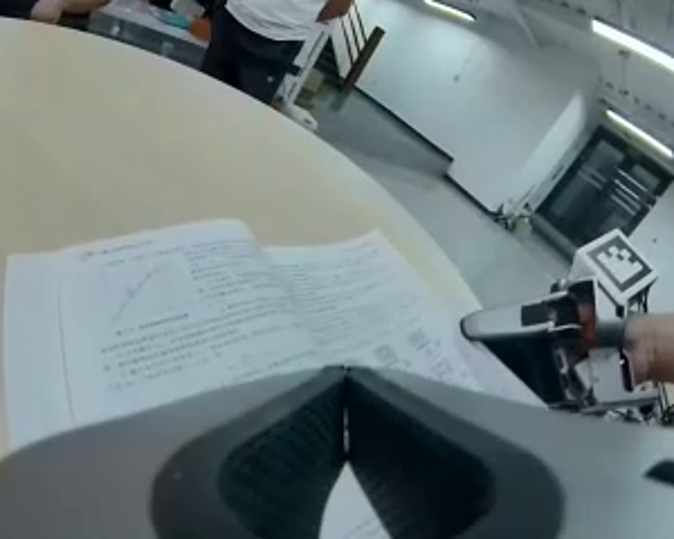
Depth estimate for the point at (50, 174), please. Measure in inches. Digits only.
9.6
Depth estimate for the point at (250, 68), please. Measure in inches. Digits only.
44.3
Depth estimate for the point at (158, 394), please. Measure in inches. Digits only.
7.3
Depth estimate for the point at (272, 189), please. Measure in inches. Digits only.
16.9
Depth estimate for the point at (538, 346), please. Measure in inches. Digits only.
11.0
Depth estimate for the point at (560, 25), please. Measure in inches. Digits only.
113.7
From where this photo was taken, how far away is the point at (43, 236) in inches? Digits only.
8.0
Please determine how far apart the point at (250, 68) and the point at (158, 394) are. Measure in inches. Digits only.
50.4
